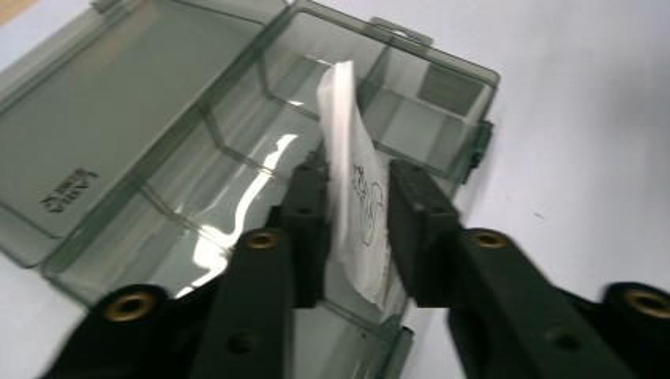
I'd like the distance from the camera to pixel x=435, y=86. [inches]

8.4 inches

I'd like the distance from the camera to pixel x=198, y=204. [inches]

7.4 inches

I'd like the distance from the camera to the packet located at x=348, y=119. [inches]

4.4 inches

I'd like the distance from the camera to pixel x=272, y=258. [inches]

2.6 inches

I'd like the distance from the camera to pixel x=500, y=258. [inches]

2.7 inches

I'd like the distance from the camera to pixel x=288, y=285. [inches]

2.4 inches

